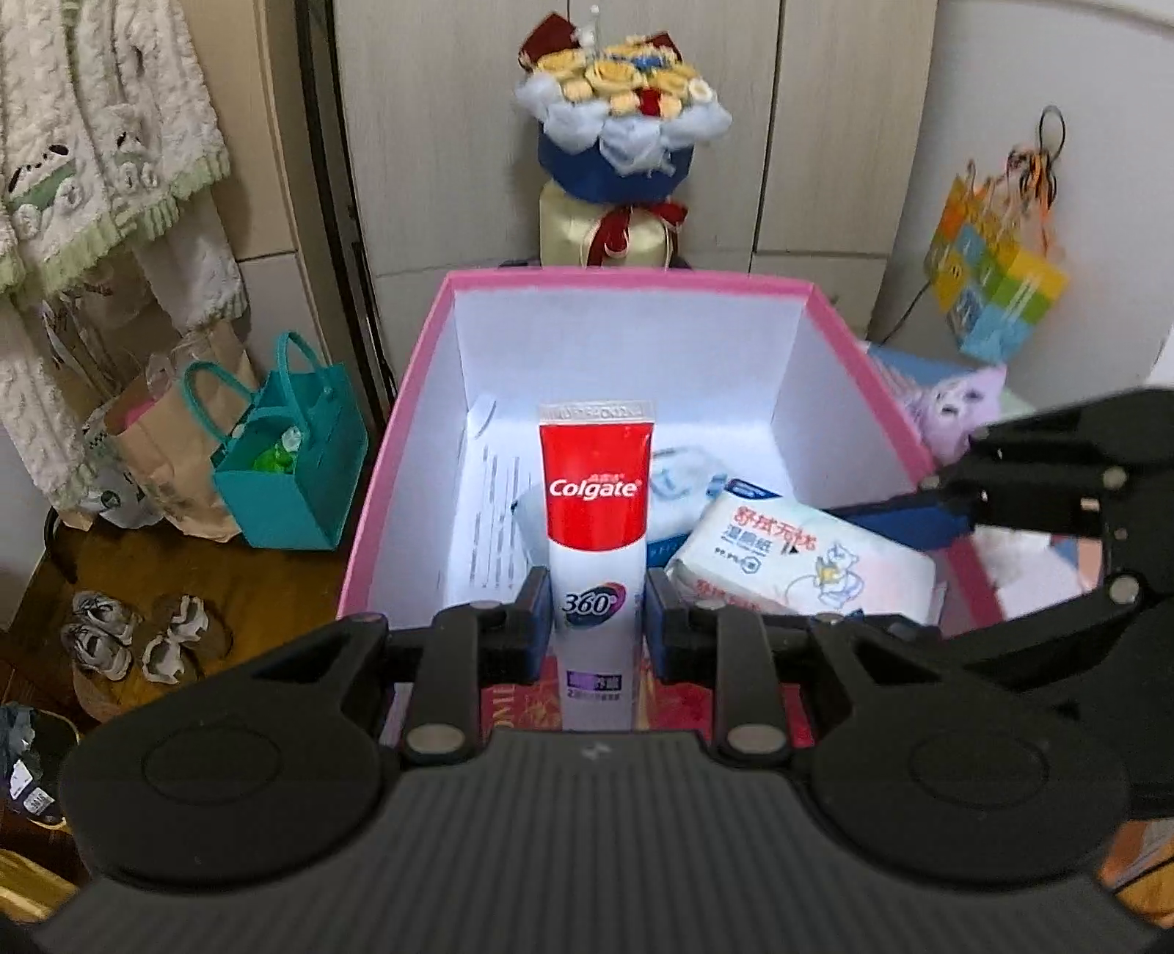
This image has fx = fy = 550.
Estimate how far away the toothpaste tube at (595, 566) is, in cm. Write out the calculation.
True size ≈ 2.7 cm
Endpoints: (549, 566), (646, 566)
Size in the image = 646 − 549 = 97 px
Depth = focal length × true size ÷ size in the image = 550 × 2.7 ÷ 97 = 15.3 cm
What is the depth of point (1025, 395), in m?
0.69
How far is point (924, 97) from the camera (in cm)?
76.8
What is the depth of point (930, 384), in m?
0.44
